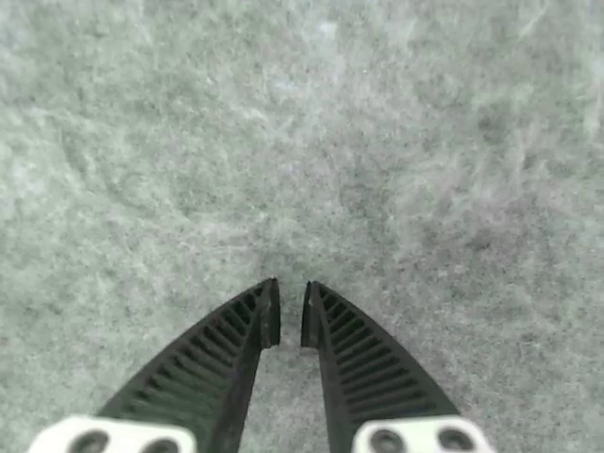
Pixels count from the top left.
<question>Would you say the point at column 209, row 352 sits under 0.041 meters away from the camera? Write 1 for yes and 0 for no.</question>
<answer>0</answer>
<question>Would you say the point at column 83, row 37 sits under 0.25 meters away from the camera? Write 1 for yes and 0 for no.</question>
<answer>1</answer>
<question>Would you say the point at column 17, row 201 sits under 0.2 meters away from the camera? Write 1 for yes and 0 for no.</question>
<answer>1</answer>
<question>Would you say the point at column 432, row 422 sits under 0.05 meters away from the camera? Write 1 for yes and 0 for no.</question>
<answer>0</answer>
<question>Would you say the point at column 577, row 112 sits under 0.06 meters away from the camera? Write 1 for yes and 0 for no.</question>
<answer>0</answer>
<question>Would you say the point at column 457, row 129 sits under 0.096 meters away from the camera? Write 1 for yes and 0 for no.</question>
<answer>0</answer>
